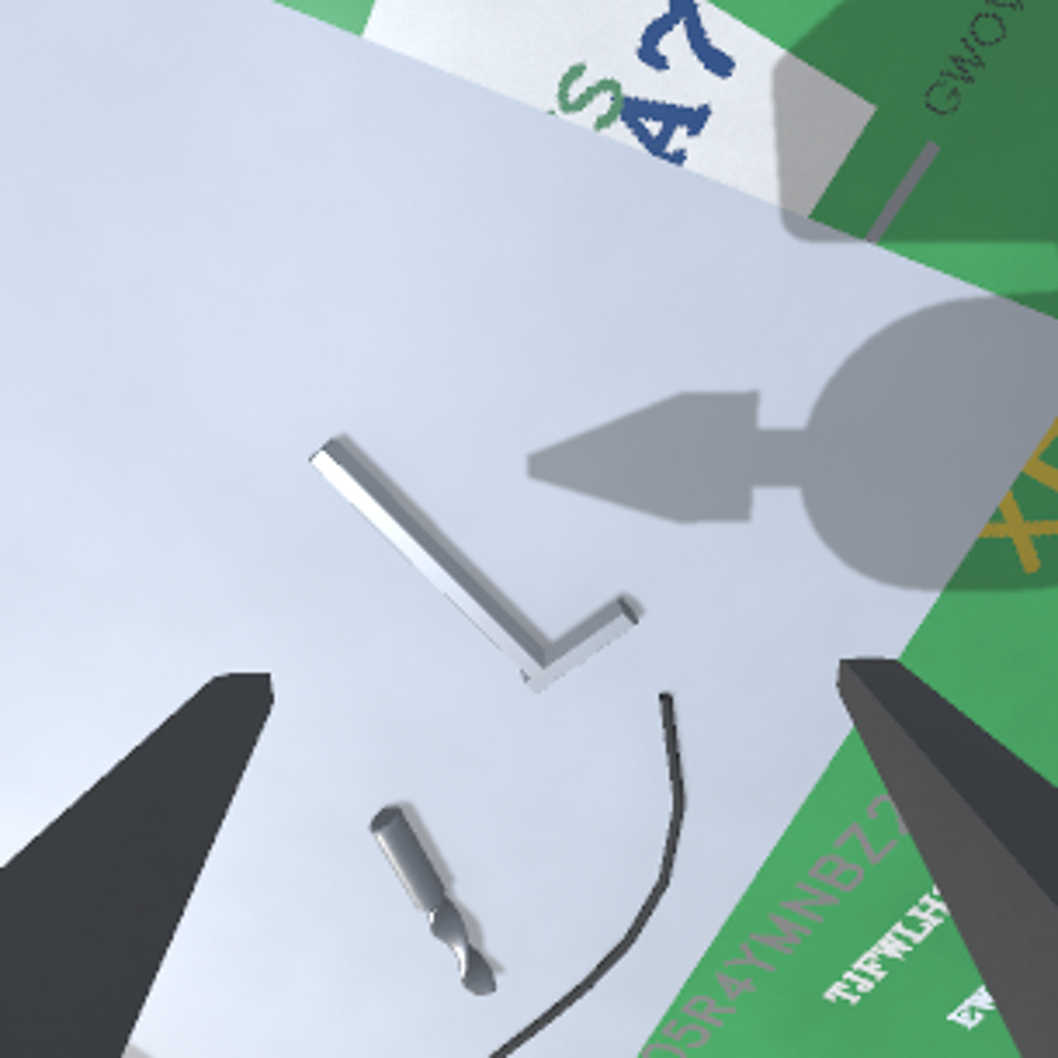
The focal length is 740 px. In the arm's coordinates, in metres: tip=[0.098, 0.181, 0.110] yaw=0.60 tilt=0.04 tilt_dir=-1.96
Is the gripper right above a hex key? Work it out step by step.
Hex key: at (463, 584)
Where the gripper would land: (559, 461)
Error right in the image ≈ -0.023 m
Error up in the image ≈ -0.029 m
Image right, in the arm's axes = (cos(yaw), sin(yaw)) = (cos(0.60), sin(0.60)) = (0.825, 0.565)
Image up, in the arm's axes = (-sin(yaw), cos(yaw)) = (-0.565, 0.825)
Move = error right × image right + error up × image up = -0.023 × (0.825, 0.565) + (-0.029) × (-0.565, 0.825) = (-0.003, -0.037) m
Target = tip + move = (0.098, 0.181) + (-0.003, -0.037) = (0.095, 0.144) m
Distance to move = √((-0.003)² + (-0.037)²) = 0.037 m
Lined up (within 0.02 m)? 0.037 ≥ 0.02, so no
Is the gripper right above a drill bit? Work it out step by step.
Drill bit: at (431, 896)
Where the gripper would land: (559, 461)
Error right in the image ≈ -0.040 m
Error up in the image ≈ -0.131 m
Image right, in the arm's axes = (cos(yaw), sin(yaw)) = (cos(0.60), sin(0.60)) = (0.825, 0.565)
Image up, in the arm's axes = (-sin(yaw), cos(yaw)) = (-0.565, 0.825)
Move = error right × image right + error up × image up = -0.040 × (0.825, 0.565) + (-0.131) × (-0.565, 0.825) = (0.041, -0.131) m
Target = tip + move = (0.098, 0.181) + (0.041, -0.131) = (0.139, 0.050) m
Distance to move = √(0.041² + (-0.131)²) = 0.137 m
Lined up (within 0.02 m)? 0.137 ≥ 0.02, so no
